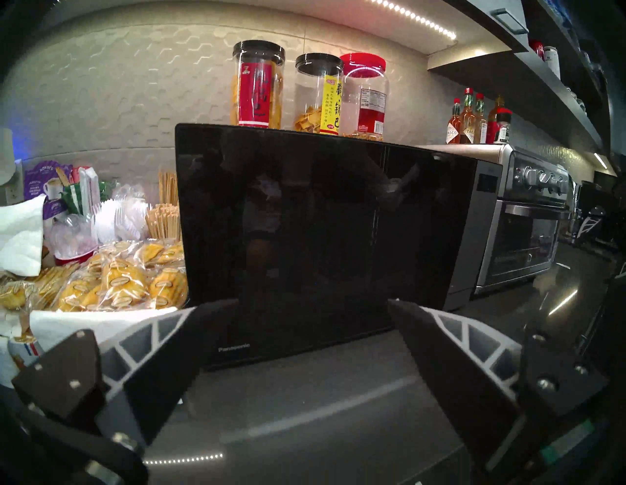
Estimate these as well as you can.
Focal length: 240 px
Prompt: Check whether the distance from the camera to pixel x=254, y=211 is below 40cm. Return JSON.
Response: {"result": true}

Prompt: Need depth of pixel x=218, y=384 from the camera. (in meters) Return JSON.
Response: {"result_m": 0.283}

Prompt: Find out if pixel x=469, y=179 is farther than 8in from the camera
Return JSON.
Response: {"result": true}

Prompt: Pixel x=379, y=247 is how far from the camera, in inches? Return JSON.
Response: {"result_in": 13.1}

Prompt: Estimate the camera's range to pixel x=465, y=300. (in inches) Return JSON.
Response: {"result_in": 18.3}

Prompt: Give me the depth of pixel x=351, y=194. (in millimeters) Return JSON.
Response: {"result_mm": 287}

